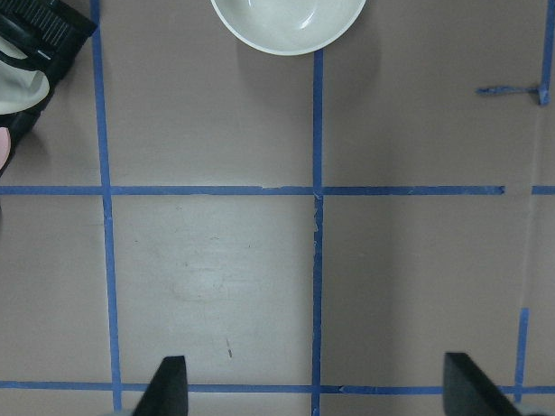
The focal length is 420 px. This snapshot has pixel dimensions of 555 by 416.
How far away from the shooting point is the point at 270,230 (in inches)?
18.74

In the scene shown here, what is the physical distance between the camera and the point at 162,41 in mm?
452

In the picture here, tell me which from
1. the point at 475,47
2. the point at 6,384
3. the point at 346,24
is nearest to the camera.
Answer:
the point at 346,24

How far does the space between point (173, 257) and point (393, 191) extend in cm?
26.1

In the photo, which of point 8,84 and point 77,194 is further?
point 77,194

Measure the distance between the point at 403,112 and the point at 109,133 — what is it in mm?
324

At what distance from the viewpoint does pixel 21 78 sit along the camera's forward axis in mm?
418

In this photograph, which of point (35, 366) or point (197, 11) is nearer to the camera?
point (197, 11)

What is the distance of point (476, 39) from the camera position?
443 mm

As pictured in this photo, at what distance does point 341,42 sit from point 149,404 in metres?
0.42

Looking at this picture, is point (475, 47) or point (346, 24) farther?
point (475, 47)

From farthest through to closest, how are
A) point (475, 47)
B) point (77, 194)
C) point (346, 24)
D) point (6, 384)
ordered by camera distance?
point (6, 384) > point (77, 194) > point (475, 47) > point (346, 24)

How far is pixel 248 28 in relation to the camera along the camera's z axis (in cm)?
41.5

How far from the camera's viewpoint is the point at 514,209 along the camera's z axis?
1.525 ft

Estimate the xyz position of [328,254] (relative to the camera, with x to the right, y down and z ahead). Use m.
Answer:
(0.058, 0.053, 0.478)

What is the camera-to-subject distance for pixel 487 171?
0.46 metres

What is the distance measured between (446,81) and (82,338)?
1.668 ft

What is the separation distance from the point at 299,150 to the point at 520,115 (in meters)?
0.24

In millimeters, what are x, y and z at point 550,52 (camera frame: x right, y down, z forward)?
(290, -165, 443)

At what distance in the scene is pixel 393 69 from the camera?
1.476 ft

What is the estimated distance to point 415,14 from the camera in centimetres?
44.2

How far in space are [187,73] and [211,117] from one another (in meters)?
0.05

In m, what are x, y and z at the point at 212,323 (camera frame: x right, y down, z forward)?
(-0.077, 0.136, 0.492)
